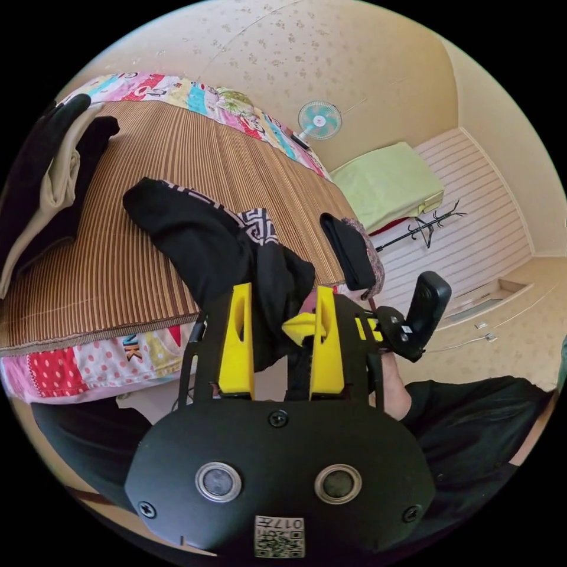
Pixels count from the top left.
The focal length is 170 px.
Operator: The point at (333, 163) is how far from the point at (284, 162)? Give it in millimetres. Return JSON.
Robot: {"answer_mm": 1776}
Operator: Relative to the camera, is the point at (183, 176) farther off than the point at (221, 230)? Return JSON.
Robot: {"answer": true}
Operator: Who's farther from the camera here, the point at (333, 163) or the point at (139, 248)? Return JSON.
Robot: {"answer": "point at (333, 163)"}
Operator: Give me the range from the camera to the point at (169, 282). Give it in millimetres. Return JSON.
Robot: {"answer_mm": 263}
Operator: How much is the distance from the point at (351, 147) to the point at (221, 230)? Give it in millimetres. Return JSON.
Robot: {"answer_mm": 2598}
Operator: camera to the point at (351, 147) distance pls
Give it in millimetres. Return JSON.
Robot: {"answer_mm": 1734}
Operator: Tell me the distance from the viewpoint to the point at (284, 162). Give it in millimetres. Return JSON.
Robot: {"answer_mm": 830}
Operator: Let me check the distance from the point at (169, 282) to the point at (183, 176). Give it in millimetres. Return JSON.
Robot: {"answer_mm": 318}
